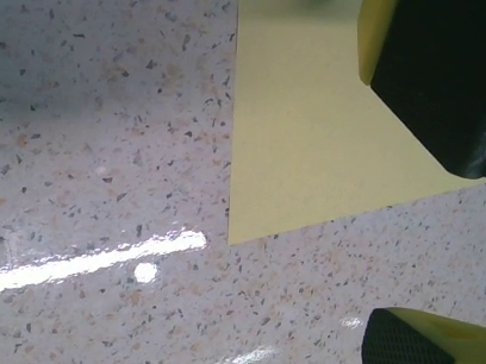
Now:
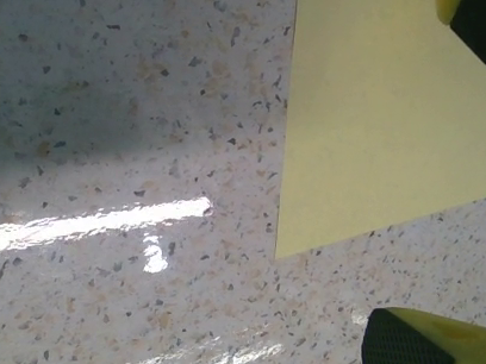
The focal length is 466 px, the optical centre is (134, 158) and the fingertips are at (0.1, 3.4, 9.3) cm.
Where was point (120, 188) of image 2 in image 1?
[90, 175]
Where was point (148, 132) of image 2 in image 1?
[113, 126]
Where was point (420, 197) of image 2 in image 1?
[367, 186]
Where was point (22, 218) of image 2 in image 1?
[4, 201]
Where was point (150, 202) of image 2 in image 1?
[118, 188]
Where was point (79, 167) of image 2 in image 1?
[53, 156]
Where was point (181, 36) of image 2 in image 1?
[138, 42]
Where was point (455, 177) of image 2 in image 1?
[400, 168]
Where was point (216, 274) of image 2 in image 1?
[181, 254]
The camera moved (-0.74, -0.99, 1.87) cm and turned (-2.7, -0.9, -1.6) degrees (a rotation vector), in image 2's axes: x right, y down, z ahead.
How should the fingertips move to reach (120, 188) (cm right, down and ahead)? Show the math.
In image 1: (90, 175)
Lens distortion: small
With the camera's turn undone = (90, 175) rotated by (2.7, 0.9, 1.6) degrees = (97, 152)
Parallax in y = 152 - 188 = -36 px
Pixels from centre = 152 - 158 = -6 px
Depth = (focal length * move down - pixels from centre * move ahead) / parallax = (466 * (-0.99) - (-6) * 1.87) / (-36) = (-461.34 - (-11.22)) / (-36) = -450.12 / (-36) = 12.5 cm
Right of the camera = (x - centre x) * depth / focal length = (120 - 134) * 12.5 / 466 = -0.4 cm
Down from the camera = (y - centre y) * depth / focal length = (188 - 158) * 12.5 / 466 = 0.8 cm
Offset = (right, down, depth) - fingertips = (-0.4, 0.8, 12.5) - (0.1, 3.4, 9.3) = (-0.5, -2.6, 3.2) cm
If I closed now, would that point be between the fingertips? no
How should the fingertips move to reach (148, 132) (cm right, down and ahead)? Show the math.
In image 1: (113, 126)
Lens distortion: small
With the camera's turn undone = (113, 126) rotated by (2.7, 0.9, 1.6) degrees = (121, 103)
Parallax in y = 103 - 132 = -29 px
Pixels from centre = 103 - 158 = -55 px
Depth = (focal length * move down - pixels from centre * move ahead) / parallax = (466 * (-0.99) - (-55) * 1.87) / (-29) = (-461.34 - (-102.85)) / (-29) = -358.49 / (-29) = 12.4 cm
Right of the camera = (x - centre x) * depth / focal length = (148 - 134) * 12.4 / 466 = 0.4 cm
Down from the camera = (y - centre y) * depth / focal length = (132 - 158) * 12.4 / 466 = -0.7 cm
Offset = (right, down, depth) - fingertips = (0.4, -0.7, 12.4) - (0.1, 3.4, 9.3) = (0.3, -4.1, 3.1) cm
If I closed now, would that point be between the fingertips? no
